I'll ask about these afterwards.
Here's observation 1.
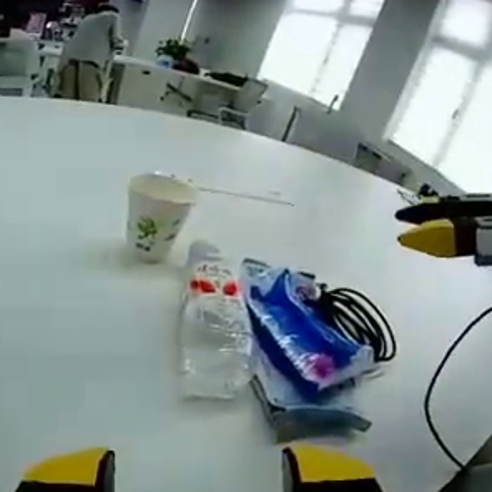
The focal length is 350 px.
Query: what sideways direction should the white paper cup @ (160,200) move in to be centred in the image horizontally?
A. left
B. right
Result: B
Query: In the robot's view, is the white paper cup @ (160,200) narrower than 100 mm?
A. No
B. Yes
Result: B
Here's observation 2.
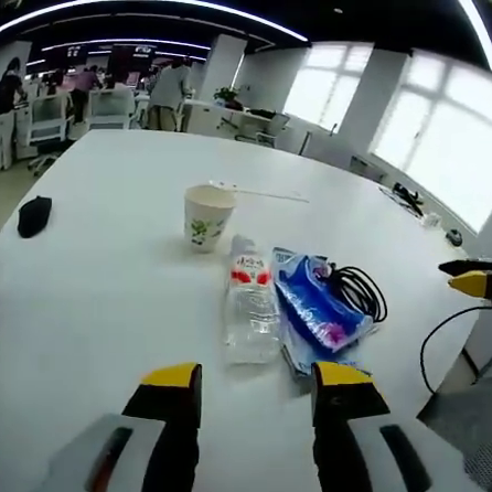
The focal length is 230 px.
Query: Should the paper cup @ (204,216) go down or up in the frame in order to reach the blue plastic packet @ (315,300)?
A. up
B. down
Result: B
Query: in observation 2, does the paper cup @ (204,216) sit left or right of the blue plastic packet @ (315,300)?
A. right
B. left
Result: B
